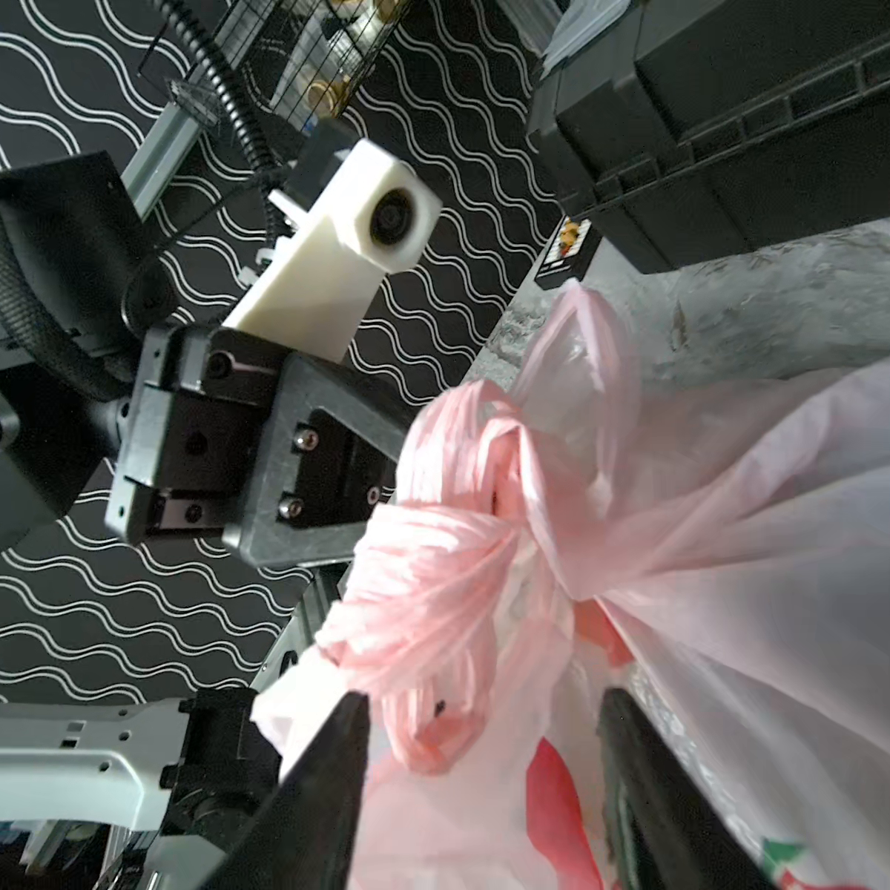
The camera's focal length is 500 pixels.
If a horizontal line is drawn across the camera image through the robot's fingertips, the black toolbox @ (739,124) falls above it.
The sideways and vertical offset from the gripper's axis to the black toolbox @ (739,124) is 14.2 centimeters to the right and 11.0 centimeters up.
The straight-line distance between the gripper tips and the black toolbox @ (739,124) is 32.3 centimeters.
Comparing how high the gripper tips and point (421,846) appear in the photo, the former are higher.
